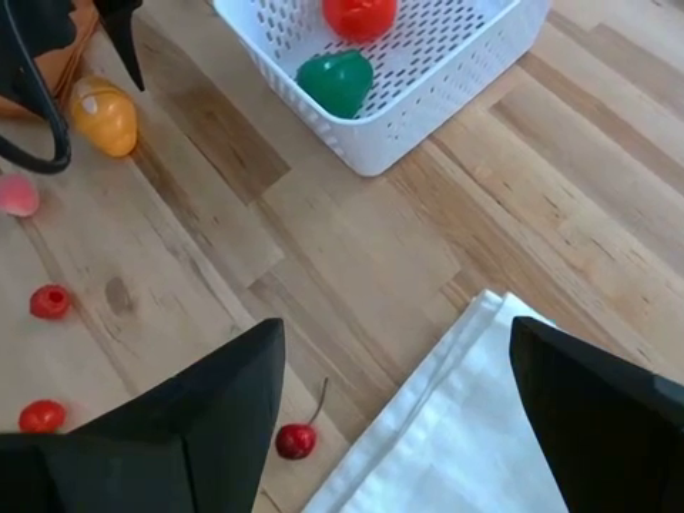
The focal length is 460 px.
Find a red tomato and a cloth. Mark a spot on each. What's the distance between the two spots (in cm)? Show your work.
Red tomato: pixel (355, 27), depth ≈ 33.0 cm
Cloth: pixel (446, 456), depth ≈ 25.9 cm
Offset in the image plane ≈ 28.1 cm
Depth offset = 33.0 − 25.9 = 7.1 cm
Straight-line distance = √(offset in the image plane² + depth offset²) = √(28.1² + 7.1²) = 29.0 cm
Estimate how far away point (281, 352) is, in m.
0.101
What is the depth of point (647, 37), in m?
0.338
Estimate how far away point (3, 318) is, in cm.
33.4
